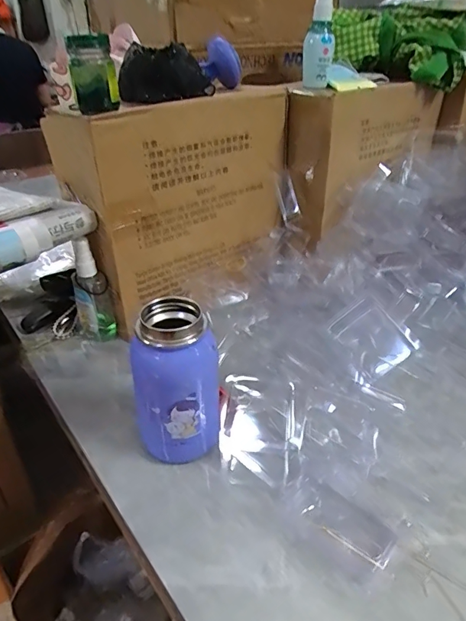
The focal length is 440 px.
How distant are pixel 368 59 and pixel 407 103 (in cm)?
9.8

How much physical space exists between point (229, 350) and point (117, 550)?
0.355 metres

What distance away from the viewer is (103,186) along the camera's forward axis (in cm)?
47.1

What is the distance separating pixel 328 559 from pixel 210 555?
0.290ft

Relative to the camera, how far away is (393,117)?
653 millimetres

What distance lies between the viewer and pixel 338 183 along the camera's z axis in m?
0.624

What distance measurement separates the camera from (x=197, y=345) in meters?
0.353

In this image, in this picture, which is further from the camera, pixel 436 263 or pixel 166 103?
pixel 436 263

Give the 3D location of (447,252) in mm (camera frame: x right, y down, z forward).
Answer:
(300, -81, 617)

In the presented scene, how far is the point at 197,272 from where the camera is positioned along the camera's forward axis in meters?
0.606

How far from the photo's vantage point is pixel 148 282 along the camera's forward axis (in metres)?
0.560

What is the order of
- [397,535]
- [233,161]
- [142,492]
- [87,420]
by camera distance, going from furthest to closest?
[233,161] > [87,420] > [142,492] > [397,535]

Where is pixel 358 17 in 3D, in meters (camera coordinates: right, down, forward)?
(0.188, -0.440, 0.665)

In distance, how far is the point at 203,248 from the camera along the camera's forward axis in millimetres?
593

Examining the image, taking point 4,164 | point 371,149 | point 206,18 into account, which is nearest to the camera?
point 371,149

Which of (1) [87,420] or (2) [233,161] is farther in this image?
(2) [233,161]

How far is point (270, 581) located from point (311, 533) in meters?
0.049

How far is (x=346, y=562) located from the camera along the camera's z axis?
33.0 centimetres

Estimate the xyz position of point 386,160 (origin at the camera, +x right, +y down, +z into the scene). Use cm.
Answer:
(23.3, -22.7, 67.1)

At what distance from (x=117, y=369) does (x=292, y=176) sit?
36.0 centimetres

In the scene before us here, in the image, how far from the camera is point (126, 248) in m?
0.517

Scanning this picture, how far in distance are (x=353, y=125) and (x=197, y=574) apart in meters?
0.554
